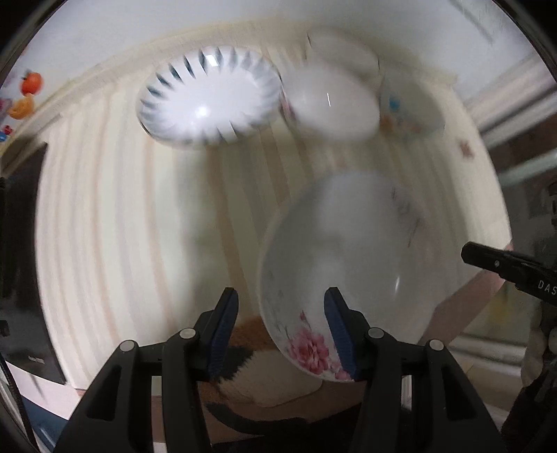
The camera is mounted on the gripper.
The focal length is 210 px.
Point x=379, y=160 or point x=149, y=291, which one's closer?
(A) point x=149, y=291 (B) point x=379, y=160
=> A
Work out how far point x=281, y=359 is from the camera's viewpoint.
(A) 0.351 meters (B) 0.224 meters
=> B
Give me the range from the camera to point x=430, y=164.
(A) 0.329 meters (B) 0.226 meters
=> A
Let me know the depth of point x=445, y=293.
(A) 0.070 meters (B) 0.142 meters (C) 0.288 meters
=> C
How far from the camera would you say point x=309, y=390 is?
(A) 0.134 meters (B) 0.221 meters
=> B
